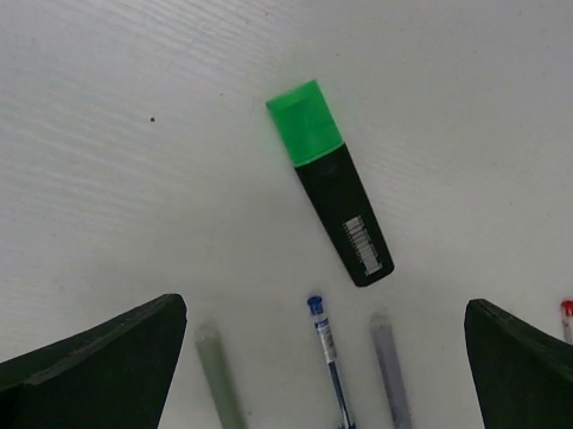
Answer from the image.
**Question:** How long does the green highlighter at [300, 114] measure from end to end in centimeters? Roughly is fine. Just the number.
**Answer:** 10

**Question:** Is the green highlighter at [300, 114]'s width bigger than 5 cm? True or false?
**Answer:** False

**Question:** what is distance of the green highlighter at [300, 114] to the camera
Use centimeters. Roughly is fine. Just the number.
**Answer:** 21

